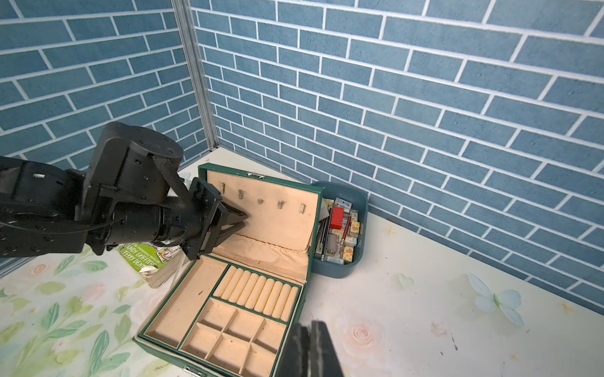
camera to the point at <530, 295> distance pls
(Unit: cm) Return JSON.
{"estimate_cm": 50.1}
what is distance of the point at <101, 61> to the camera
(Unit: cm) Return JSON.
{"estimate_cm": 57.0}
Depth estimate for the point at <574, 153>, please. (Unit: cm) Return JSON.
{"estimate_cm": 38.9}
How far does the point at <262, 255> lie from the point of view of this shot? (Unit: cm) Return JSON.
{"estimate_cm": 46.1}
